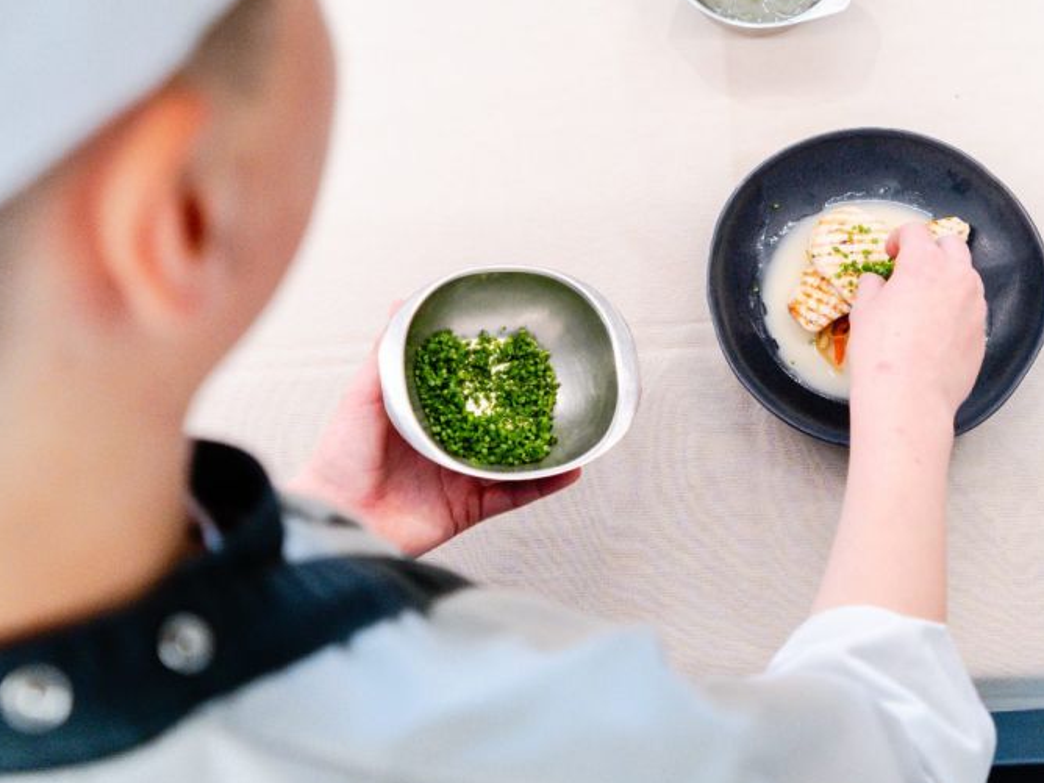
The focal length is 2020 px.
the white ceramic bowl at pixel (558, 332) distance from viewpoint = 4 ft
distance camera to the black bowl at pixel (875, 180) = 4 ft
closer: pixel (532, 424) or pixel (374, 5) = pixel (532, 424)
